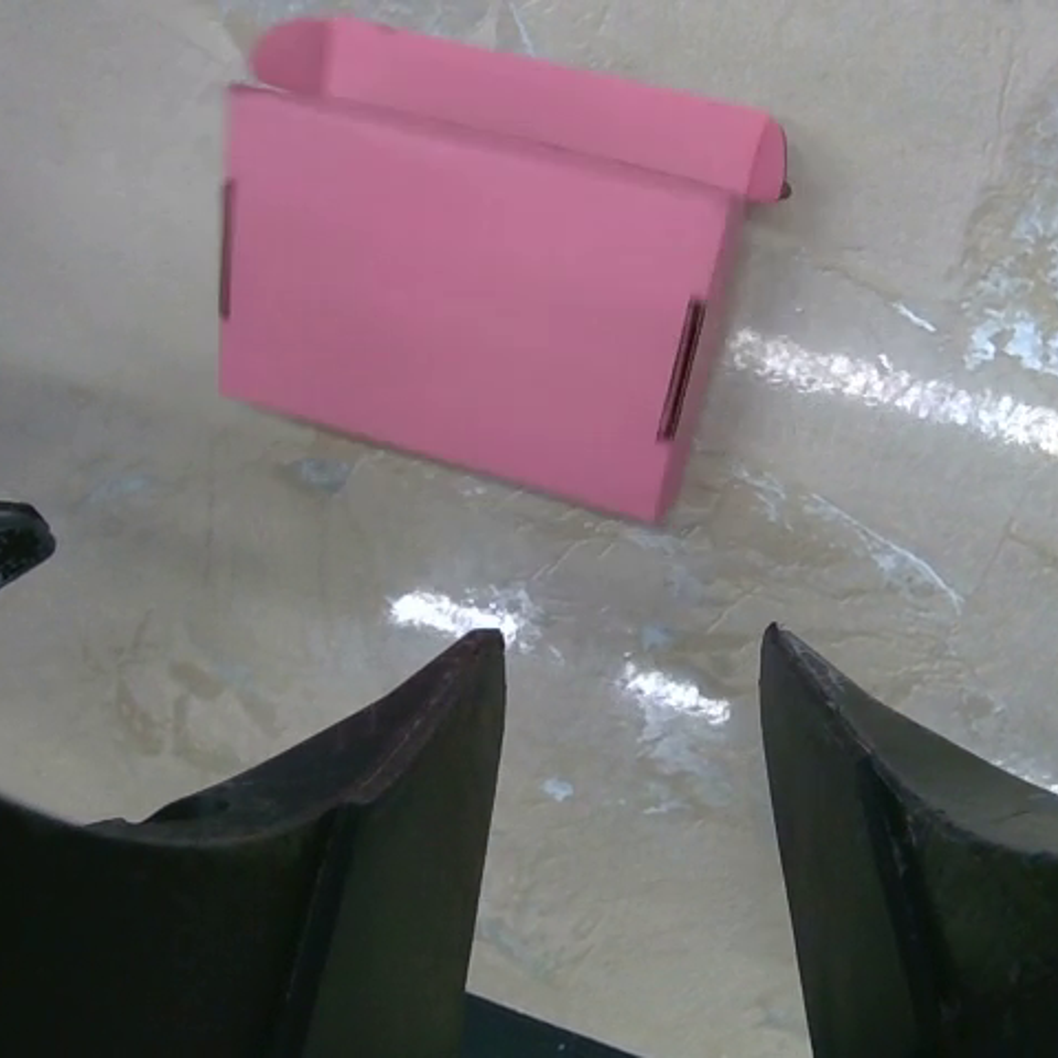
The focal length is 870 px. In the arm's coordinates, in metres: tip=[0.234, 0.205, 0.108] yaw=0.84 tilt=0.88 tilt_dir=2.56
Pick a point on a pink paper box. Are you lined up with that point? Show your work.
Pink paper box: pixel (479, 243)
Spot straight below the gripper: (695, 603)
Offset right in the image ≈ -0.047 m
Offset up in the image ≈ 0.090 m
Image right, in the arm's axes = (cos(yaw), sin(yaw)) = (cos(0.84), sin(0.84)) = (0.667, 0.745)
Image up, in the arm's axes = (-sin(yaw), cos(yaw)) = (-0.745, 0.667)
Move = offset right · image right + offset up · image up = -0.047 · (0.667, 0.745) + 0.090 · (-0.745, 0.667) = (-0.098, 0.025) m
Target = tip + move = (0.234, 0.205) + (-0.098, 0.025) = (0.136, 0.230) m
Distance to move = √((-0.098)² + 0.025²) = 0.101 m
Lined up (within 0.02 m)? 0.101 ≥ 0.02, so no
